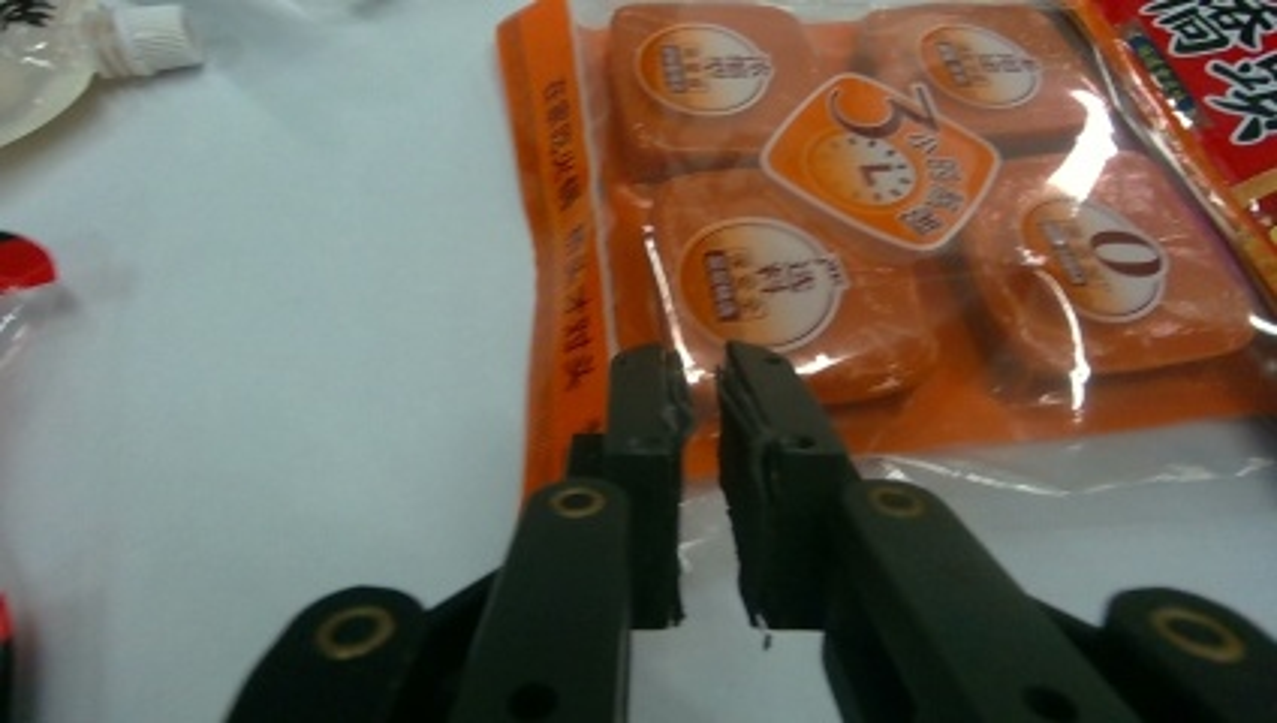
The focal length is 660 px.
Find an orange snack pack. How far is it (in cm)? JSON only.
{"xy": [844, 194], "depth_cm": 15.8}
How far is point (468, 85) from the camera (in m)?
0.208
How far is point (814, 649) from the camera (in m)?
0.138
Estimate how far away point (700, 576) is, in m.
0.144
